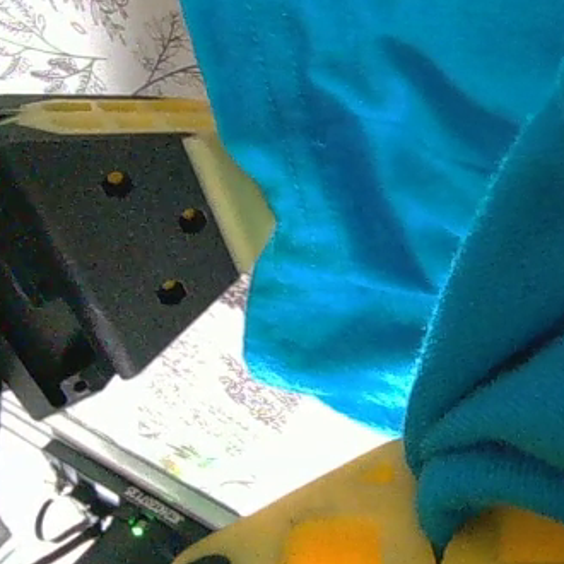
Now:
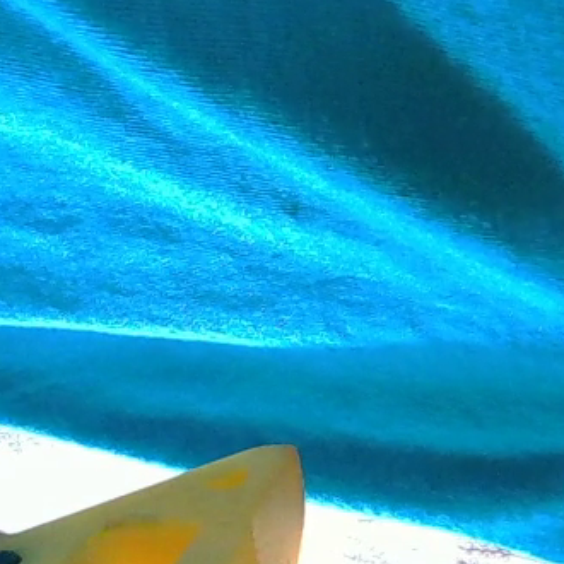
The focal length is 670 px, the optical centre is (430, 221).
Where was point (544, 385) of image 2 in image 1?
out of view
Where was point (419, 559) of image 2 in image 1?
out of view
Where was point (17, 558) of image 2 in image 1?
on the gripper
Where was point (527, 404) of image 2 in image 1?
out of view
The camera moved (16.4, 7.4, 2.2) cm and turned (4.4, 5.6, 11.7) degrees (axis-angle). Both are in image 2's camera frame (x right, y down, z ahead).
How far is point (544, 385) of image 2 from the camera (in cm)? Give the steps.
Same point in image 1: out of view, so can't triangulate
Estimated depth ≈ 12.2 cm
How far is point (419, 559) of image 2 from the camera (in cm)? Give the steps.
Same point in image 1: out of view, so can't triangulate
Estimated depth ≈ 18.4 cm
